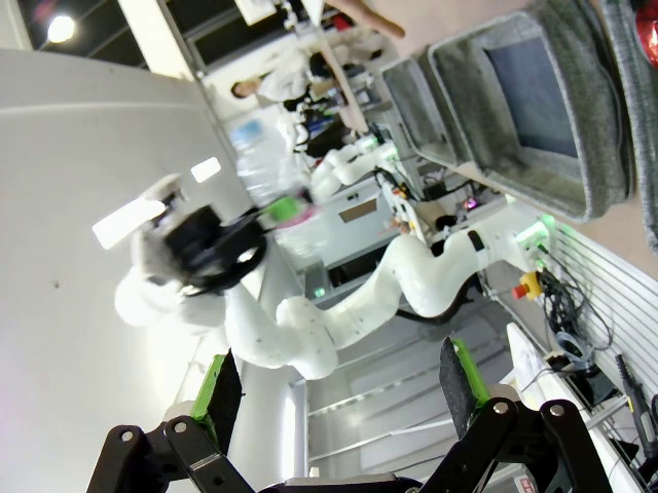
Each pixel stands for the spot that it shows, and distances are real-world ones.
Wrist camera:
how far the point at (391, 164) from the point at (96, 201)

193 centimeters.

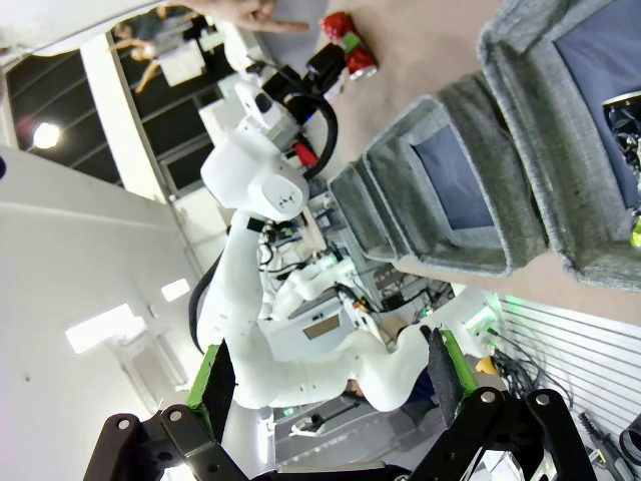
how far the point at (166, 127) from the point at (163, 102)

44 centimeters.

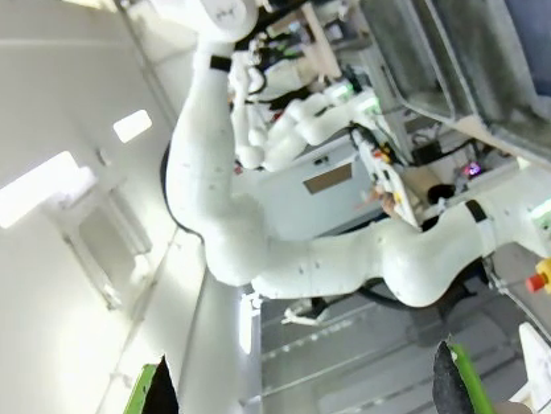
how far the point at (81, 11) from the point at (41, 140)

224 centimeters.

